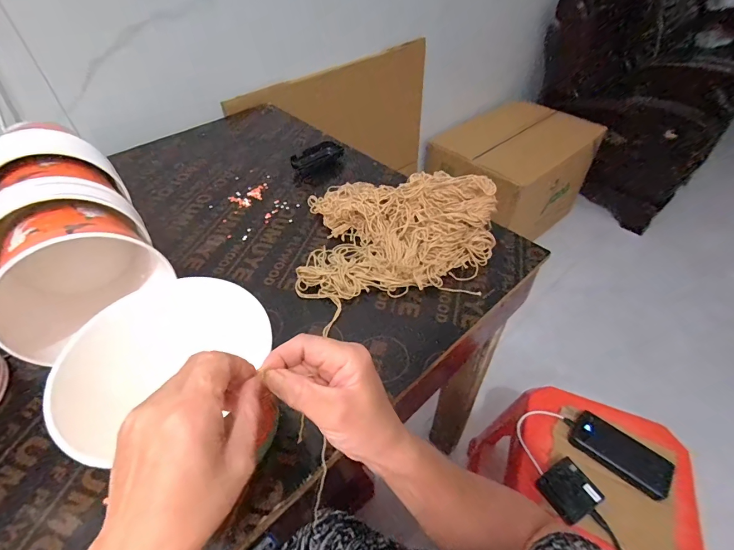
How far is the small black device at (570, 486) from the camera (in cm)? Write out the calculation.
Opposite edges: (548, 469), (589, 514)
Actual size ≈ 10.2 cm
Size in the image = √((589 - 548)² + (514 - 469)²) = 61 px
Focal length ≈ 370 px
Depth = focal length × actual size / size in the image = 370 × 10.2 / 61 = 61.9 cm
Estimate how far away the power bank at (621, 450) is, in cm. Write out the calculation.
Opposite edges: (572, 422), (670, 487)
Actual size ≈ 21.3 cm
Size in the image = √((670 - 572)² + (487 - 422)²) = 118 px
Depth = focal length × actual size / size in the image = 370 × 21.3 / 118 = 66.8 cm
